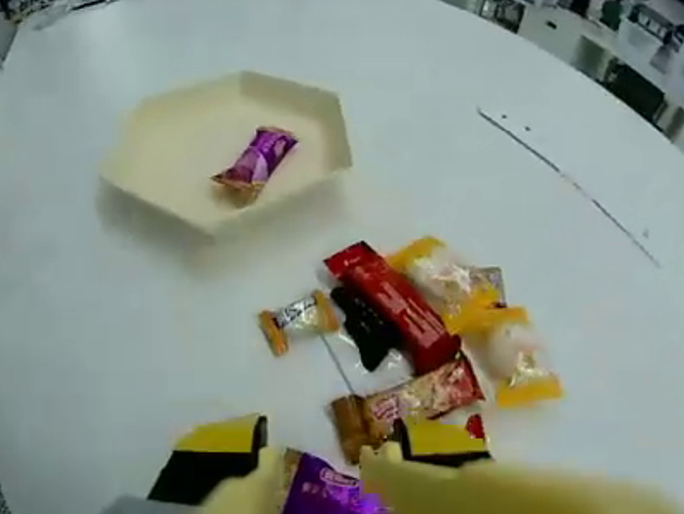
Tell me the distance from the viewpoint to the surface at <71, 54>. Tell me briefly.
Somewhere near 452mm.
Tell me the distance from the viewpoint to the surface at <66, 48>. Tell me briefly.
Somewhere near 474mm.
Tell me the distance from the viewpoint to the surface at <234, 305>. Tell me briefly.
Somewhere near 212mm.
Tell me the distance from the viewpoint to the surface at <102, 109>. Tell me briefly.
Somewhere near 332mm.
